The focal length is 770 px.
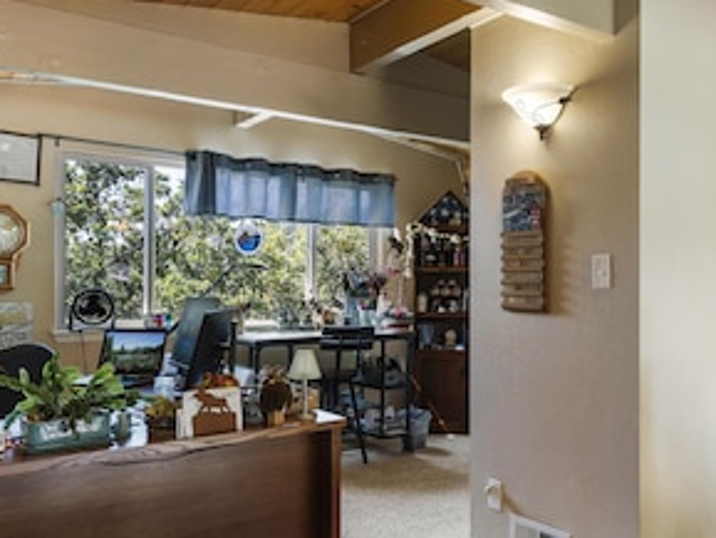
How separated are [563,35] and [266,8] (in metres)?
1.79

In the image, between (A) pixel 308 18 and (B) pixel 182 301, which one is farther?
(B) pixel 182 301

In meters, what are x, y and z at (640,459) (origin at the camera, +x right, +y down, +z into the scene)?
(0.98, 0.66, 2.54)

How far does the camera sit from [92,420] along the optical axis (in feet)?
8.14

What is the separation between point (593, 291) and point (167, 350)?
3.23 metres

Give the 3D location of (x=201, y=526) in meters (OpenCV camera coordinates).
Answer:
(-0.49, 0.83, 2.57)

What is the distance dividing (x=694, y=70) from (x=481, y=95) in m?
0.95

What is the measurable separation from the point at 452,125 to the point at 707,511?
10.0ft

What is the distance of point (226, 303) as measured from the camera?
5.62 m

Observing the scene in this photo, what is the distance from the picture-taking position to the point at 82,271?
16.9 ft

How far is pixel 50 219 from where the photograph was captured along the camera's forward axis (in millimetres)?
5036

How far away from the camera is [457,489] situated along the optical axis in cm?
422

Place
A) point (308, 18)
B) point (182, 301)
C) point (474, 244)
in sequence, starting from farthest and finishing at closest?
point (182, 301), point (308, 18), point (474, 244)

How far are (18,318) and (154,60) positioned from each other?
195cm

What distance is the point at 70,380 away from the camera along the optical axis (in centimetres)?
249

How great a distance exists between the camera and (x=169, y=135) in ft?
17.6

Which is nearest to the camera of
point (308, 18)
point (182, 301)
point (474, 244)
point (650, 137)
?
point (650, 137)

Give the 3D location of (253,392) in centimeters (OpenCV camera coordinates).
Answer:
(-36, 45, 290)

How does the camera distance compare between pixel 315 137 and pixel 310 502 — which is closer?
pixel 310 502

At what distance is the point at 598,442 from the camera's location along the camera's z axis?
270 cm

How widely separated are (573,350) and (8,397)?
2.30 meters

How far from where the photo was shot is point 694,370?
2701 mm

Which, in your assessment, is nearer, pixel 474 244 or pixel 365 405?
pixel 474 244
